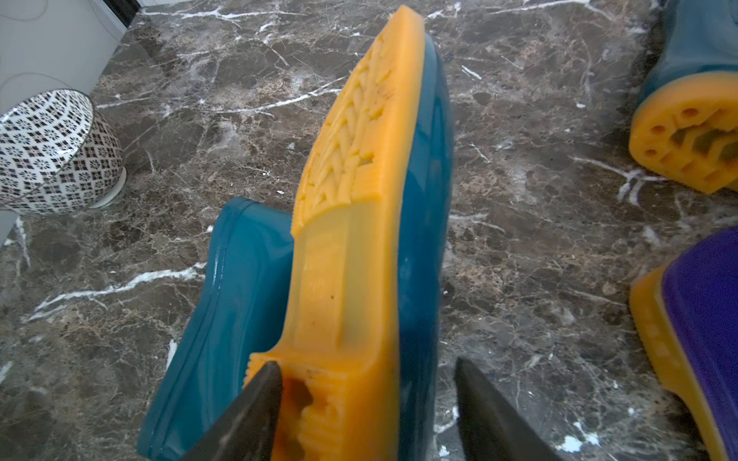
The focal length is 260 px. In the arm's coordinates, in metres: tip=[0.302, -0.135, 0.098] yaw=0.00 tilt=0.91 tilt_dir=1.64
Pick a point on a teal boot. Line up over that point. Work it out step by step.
Teal boot: at (351, 239)
Spot straight below the gripper: (366, 376)
Offset right in the picture ~ -0.002 m
Offset up in the picture ~ 0.039 m
Picture right, in the arm's axes = (cos(yaw), sin(yaw)) = (cos(0.00), sin(0.00)) = (1.000, 0.000)
Picture up, in the arm's axes = (-sin(yaw), cos(yaw)) = (0.000, 1.000)
Move = offset right * picture right + offset up * picture up = -0.002 * (1.000, 0.000) + 0.039 * (0.000, 1.000) = (-0.002, 0.039) m
Target = tip + move = (0.302, -0.135) + (-0.002, 0.039) = (0.300, -0.096) m
Length of the move = sqrt((-0.002)**2 + 0.039**2) = 0.039 m
Lined up before the move (within 0.02 m)? 0.039 >= 0.02, so no
